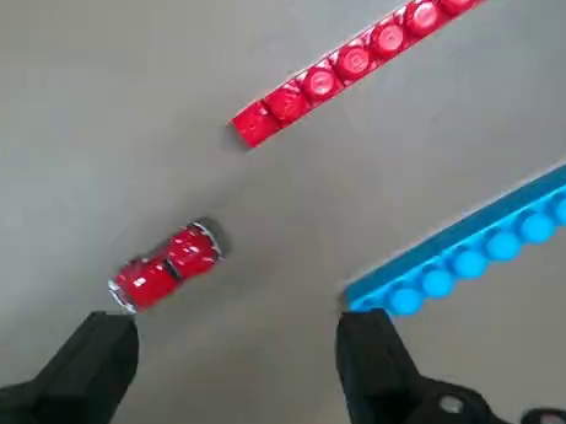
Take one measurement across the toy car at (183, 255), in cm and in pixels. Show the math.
Physical span ≈ 12.2 cm
Edge pixels: (115, 298), (222, 232)
Span in pixels = √((222 - 115)² + (298 - 232)²) = 126 px
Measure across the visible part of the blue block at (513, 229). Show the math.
Physical span ≈ 5.0 cm
Edge pixels: (497, 199), (522, 246)
Span in pixels = √((522 - 497)² + (246 - 199)²) = 53 px
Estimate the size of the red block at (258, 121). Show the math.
Physical span ≈ 3.1 cm
Edge pixels: (240, 135), (269, 113)
Span in pixels = √((269 - 240)² + (135 - 113)²) = 36 px
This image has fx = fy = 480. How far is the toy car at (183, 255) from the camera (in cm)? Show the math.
Depth = focal length × physical span / span in pixels = 480 × 12.2 / 126 = 46.5 cm
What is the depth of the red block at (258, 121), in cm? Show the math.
Depth = focal length × physical span / span in pixels = 480 × 3.1 / 36 = 41.3 cm
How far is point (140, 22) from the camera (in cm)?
42.5
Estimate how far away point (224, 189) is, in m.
0.454
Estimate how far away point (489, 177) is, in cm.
44.1
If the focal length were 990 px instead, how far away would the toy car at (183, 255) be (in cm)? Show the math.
Depth = focal length × physical span / span in pixels = 990 × 12.2 / 126 = 95.9 cm
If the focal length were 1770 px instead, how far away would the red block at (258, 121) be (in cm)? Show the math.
Depth = focal length × physical span / span in pixels = 1770 × 3.1 / 36 = 152.4 cm
